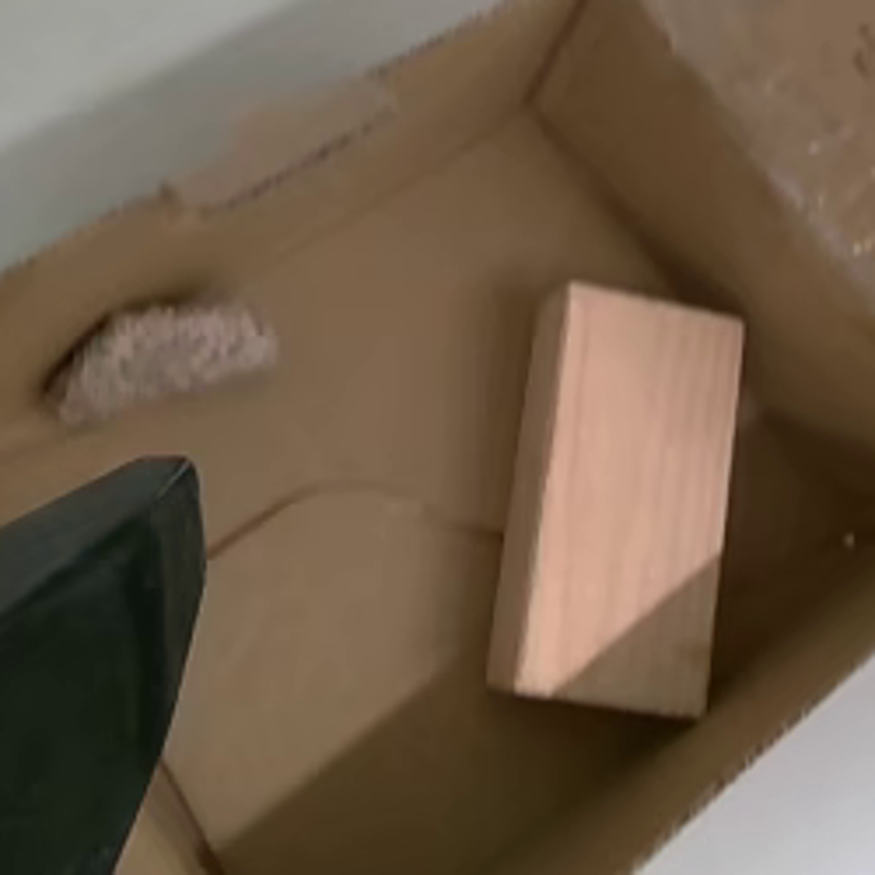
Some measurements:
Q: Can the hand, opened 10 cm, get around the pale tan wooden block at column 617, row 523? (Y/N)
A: Y.
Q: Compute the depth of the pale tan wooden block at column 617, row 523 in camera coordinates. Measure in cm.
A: 41.6
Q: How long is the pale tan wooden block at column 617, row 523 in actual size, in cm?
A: 12.4
